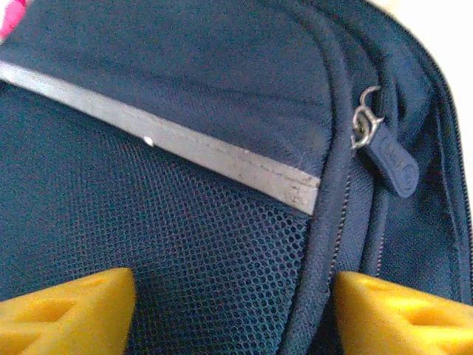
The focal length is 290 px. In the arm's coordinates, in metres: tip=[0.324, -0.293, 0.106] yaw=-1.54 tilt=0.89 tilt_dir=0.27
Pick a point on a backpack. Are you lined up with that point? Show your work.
Backpack: at (271, 148)
Where the gripper would land, going straight down: (234, 286)
Offset right in the image ≈ 0.017 m
Offset up in the image ≈ 0.038 m
Image right, in the arm's axes = (cos(yaw), sin(yaw)) = (cos(-1.54), sin(-1.54)) = (0.031, -1.000)
Image up, in the arm's axes = (-sin(yaw), cos(yaw)) = (1.000, 0.031)
Move = offset right · image right + offset up · image up = 0.017 · (0.031, -1.000) + 0.038 · (1.000, 0.031) = (0.039, -0.016) m
Target = tip + move = (0.324, -0.293) + (0.039, -0.016) = (0.363, -0.309) m
Length of the move = √(0.039² + (-0.016)²) = 0.042 m
Lined up (within 0.02 m)? 0.042 ≥ 0.02, so no
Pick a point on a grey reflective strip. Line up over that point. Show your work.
Grey reflective strip: at (278, 180)
Where the gripper would land, going straight down: (234, 286)
Offset right in the image ≈ 0.018 m
Offset up in the image ≈ 0.029 m
Image right, in the arm's axes = (cos(yaw), sin(yaw)) = (cos(-1.54), sin(-1.54)) = (0.031, -1.000)
Image up, in the arm's axes = (-sin(yaw), cos(yaw)) = (1.000, 0.031)
Move = offset right · image right + offset up · image up = 0.018 · (0.031, -1.000) + 0.029 · (1.000, 0.031) = (0.030, -0.017) m
Target = tip + move = (0.324, -0.293) + (0.030, -0.017) = (0.354, -0.310) m
Length of the move = √(0.030² + (-0.017)²) = 0.034 m
Lined up before the move (within 0.02 m)? 0.034 ≥ 0.02, so no
